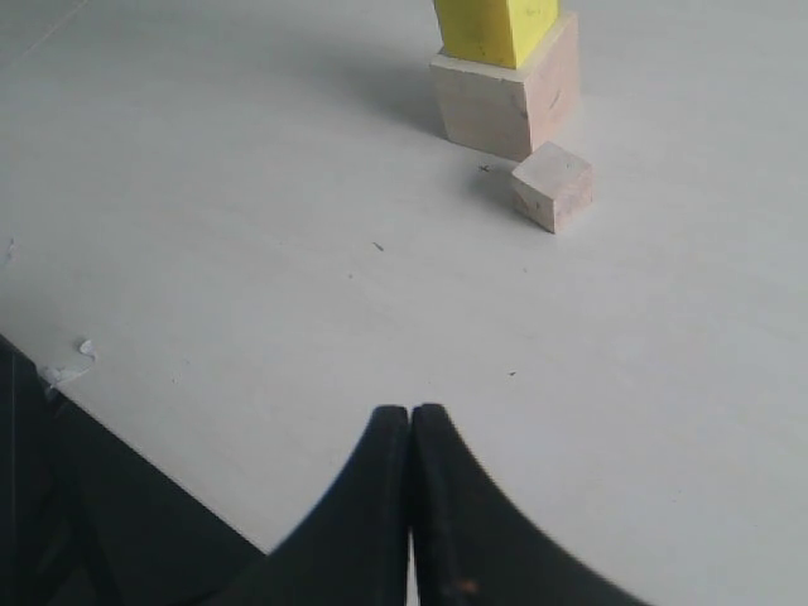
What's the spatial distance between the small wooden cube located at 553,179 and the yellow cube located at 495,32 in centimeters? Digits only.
10.5
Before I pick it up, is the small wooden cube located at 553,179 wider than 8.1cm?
No.
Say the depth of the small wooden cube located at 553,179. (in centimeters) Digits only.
42.1
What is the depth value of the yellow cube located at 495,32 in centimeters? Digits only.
41.6
